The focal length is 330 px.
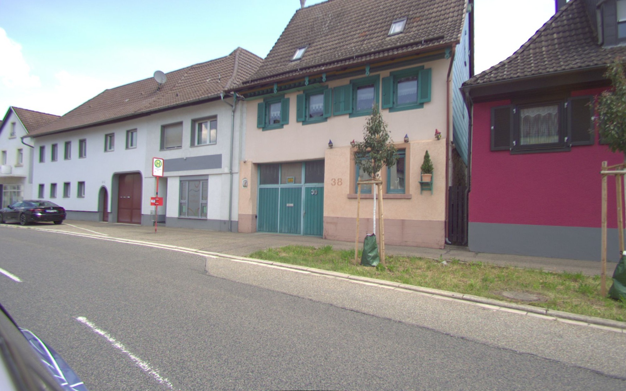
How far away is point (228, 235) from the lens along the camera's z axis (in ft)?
41.4

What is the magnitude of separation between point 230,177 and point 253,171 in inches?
48.5

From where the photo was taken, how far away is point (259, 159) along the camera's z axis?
45.1 ft

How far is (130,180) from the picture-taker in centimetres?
1932

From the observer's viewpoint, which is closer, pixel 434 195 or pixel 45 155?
pixel 434 195

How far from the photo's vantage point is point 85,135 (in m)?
21.6

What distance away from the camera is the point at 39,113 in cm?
2854

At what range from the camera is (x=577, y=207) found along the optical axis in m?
7.95

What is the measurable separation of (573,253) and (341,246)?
5.74m

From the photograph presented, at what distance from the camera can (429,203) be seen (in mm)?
9834

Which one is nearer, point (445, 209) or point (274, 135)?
point (445, 209)

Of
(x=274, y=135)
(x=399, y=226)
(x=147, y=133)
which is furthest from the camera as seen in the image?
(x=147, y=133)

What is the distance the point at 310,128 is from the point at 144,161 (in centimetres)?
1068

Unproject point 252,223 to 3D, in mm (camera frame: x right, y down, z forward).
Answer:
(-2395, 1201, 13901)

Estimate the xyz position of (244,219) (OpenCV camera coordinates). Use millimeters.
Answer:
(-2744, 1051, 13987)

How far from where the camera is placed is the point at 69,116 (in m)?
24.7

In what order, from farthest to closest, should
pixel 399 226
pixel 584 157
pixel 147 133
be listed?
pixel 147 133 → pixel 399 226 → pixel 584 157

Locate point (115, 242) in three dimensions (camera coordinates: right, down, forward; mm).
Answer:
(-6585, 1600, 11099)

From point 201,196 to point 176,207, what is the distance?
6.03 feet

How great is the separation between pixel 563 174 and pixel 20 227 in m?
23.2

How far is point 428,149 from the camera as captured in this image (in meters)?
9.74

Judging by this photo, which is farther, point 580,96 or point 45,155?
point 45,155

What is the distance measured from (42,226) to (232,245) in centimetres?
1387
